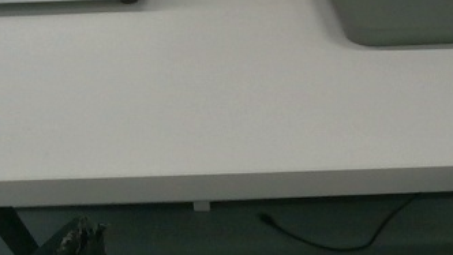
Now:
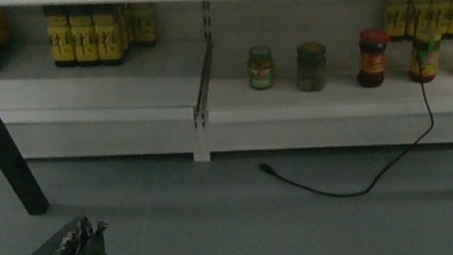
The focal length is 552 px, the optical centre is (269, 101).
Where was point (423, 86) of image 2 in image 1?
hidden
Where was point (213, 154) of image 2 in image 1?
[213, 204]
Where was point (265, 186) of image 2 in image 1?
[265, 238]
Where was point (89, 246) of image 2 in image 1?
on the gripper
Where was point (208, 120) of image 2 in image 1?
hidden
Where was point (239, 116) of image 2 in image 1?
hidden
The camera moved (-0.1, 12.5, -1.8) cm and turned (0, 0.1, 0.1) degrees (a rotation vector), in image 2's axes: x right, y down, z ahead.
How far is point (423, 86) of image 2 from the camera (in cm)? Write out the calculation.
Same point in image 1: hidden, so can't triangulate
Depth by eye ≈ 141.7 cm
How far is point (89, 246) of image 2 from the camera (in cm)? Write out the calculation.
Same point in image 1: it moves with the camera, so can't triangulate
Depth by eye ≈ 9.5 cm
